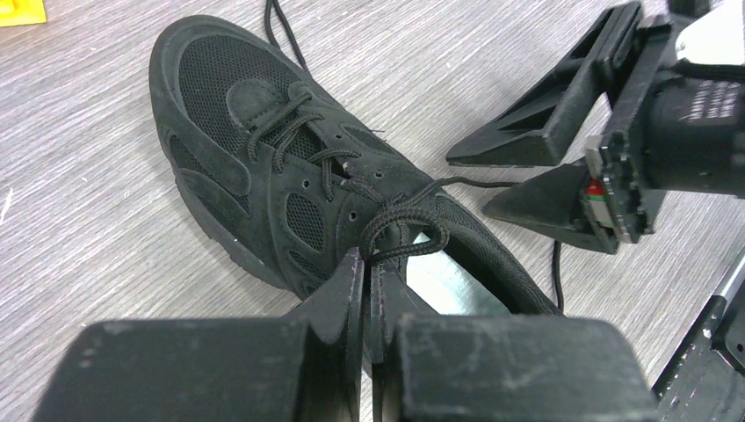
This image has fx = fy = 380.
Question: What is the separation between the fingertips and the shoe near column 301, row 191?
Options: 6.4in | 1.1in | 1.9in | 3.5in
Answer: 1.9in

